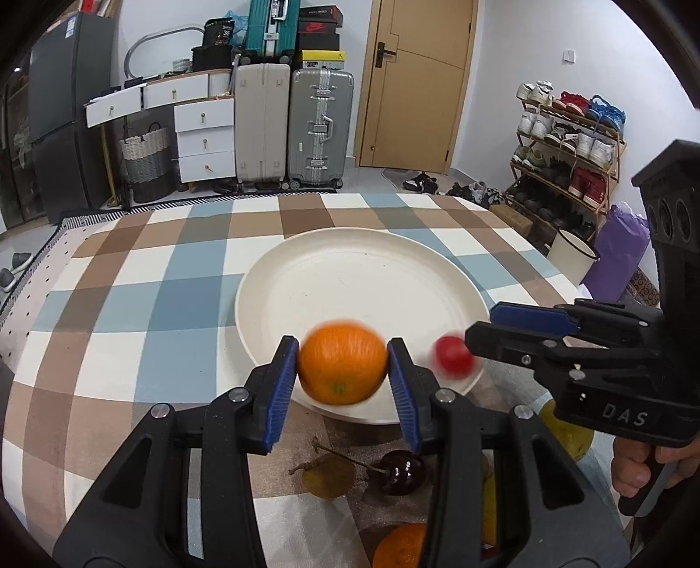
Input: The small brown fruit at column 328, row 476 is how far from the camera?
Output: 0.110 m
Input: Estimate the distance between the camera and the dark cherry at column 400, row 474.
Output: 0.114 m
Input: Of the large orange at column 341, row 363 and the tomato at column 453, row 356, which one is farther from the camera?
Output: the tomato
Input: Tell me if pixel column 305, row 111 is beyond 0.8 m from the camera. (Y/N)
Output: Y
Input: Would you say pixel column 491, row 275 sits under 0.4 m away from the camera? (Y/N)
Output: Y
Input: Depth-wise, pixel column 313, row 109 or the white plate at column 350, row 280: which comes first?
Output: the white plate at column 350, row 280
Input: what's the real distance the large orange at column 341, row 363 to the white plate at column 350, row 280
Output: 0.158 m
